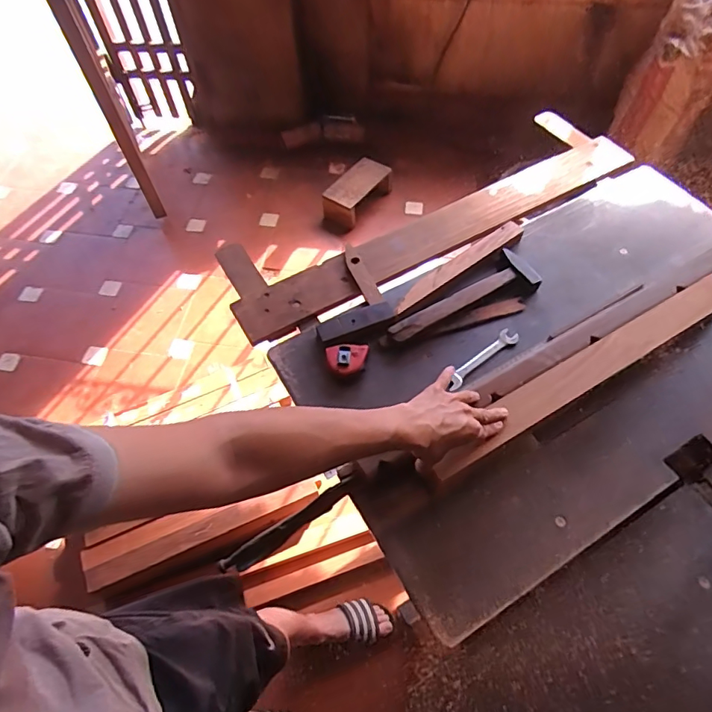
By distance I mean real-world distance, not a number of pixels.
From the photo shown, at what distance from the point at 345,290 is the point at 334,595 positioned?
34.73 inches

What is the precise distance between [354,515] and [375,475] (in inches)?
30.07

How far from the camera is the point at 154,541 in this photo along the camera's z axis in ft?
4.05

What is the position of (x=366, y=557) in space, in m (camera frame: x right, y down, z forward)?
(0.029, 0.541, 1.304)

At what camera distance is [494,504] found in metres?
0.67

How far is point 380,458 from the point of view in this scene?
0.65 meters

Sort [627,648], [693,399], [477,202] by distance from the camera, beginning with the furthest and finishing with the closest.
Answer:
[477,202] > [693,399] > [627,648]

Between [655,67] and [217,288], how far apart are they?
5.849 ft

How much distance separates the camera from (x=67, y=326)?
1735 mm

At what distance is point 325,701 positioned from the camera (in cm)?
117.7

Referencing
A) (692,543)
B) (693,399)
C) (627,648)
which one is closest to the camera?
(627,648)

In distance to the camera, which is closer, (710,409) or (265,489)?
(265,489)

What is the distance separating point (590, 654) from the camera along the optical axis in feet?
1.83

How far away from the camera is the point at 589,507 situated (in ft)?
2.14

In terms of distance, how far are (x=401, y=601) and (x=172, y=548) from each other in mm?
604

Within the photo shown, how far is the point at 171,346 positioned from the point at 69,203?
864mm

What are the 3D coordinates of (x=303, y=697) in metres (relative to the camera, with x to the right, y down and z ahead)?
(-0.129, 0.835, 1.185)

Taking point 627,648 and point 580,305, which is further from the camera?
point 580,305

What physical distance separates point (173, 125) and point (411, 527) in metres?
2.24

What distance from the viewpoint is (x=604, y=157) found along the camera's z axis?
3.395ft

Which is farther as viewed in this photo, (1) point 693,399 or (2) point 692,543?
(1) point 693,399

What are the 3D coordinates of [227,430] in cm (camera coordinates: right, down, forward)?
(-10.5, 6.1, 39.5)

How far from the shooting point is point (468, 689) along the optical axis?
1.773 ft
